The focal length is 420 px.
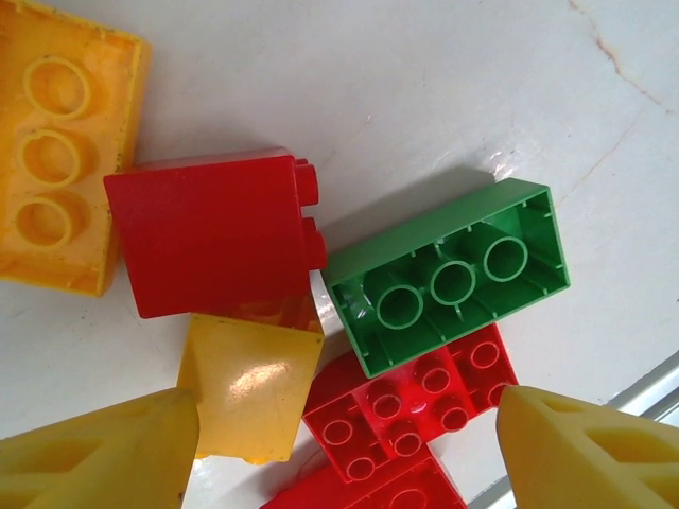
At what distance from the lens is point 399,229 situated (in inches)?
4.85

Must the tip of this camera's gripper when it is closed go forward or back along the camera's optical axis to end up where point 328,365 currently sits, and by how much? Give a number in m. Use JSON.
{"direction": "forward", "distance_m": 0.043}

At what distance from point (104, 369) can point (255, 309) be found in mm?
61

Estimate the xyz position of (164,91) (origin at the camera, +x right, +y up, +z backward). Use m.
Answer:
(-0.045, 0.042, -0.106)

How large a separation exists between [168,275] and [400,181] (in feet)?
0.23

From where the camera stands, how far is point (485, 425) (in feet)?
0.52

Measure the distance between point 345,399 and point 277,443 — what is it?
25 mm

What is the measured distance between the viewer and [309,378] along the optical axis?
0.10m

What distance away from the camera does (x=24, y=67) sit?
0.09 m

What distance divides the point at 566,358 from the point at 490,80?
0.11 metres

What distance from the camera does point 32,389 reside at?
0.12 metres

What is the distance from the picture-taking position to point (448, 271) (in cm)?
11.7

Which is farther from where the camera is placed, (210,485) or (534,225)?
(210,485)

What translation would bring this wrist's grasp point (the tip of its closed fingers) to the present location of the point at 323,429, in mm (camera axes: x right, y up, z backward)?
(-6, -16, -27)

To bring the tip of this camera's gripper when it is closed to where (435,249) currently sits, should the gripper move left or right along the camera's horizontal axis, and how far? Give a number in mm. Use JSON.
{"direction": "right", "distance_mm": 24}

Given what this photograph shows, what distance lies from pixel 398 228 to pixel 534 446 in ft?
0.22

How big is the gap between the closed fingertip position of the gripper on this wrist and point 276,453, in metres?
0.03

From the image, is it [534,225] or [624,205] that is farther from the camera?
[624,205]

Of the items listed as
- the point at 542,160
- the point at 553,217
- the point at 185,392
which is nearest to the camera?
the point at 185,392

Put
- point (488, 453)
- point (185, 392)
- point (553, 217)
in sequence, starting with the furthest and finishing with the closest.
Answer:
point (488, 453), point (553, 217), point (185, 392)

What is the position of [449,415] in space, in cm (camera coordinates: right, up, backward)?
(3.4, -5.0, -12.9)

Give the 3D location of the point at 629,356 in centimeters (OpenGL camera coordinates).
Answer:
(11.4, -4.0, -16.2)

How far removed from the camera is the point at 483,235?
0.11 metres

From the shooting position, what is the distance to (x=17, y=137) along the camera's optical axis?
0.10 meters

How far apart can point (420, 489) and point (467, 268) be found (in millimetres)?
75

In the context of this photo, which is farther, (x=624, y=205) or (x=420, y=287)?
(x=624, y=205)

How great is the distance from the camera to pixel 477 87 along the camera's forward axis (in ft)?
0.39
